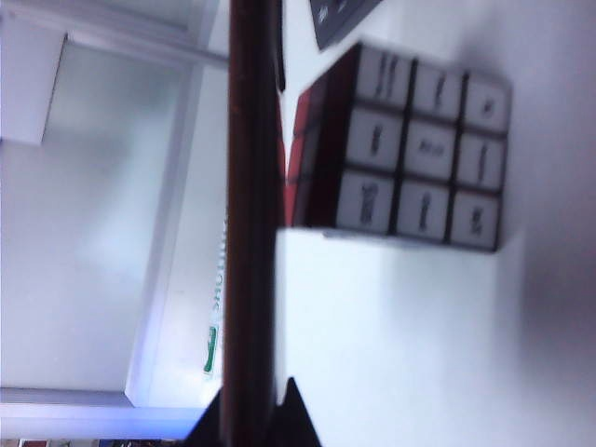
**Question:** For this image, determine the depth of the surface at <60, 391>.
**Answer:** 0.624 m.

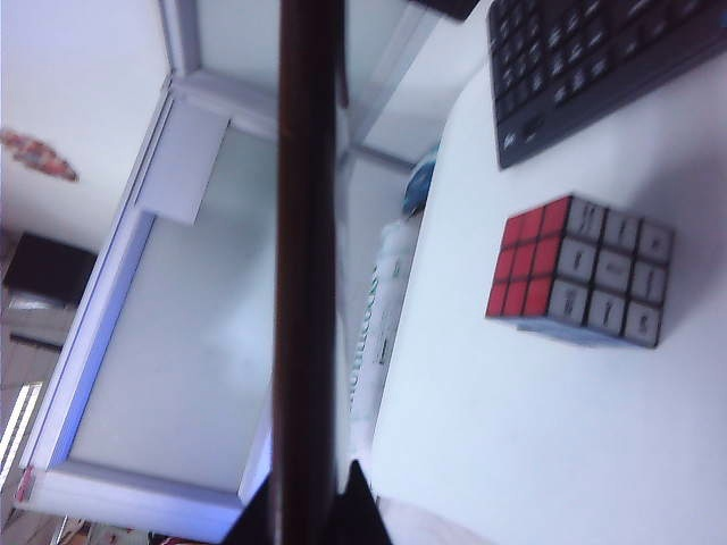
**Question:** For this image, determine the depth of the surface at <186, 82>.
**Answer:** 0.776 m.

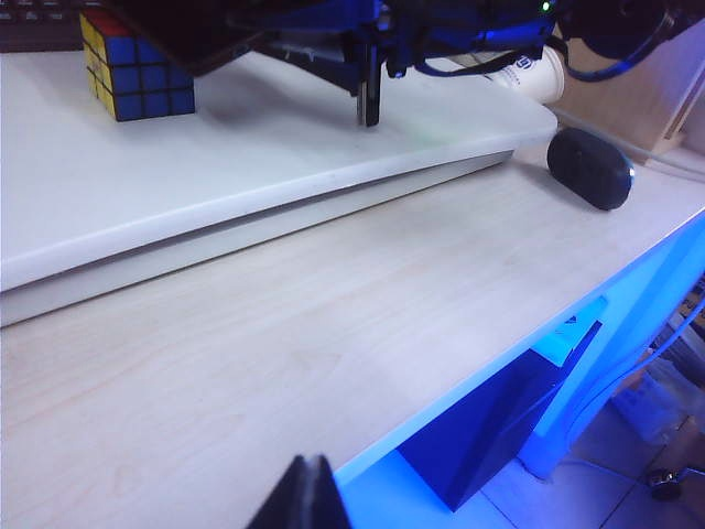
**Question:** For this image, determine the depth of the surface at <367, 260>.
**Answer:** 0.377 m.

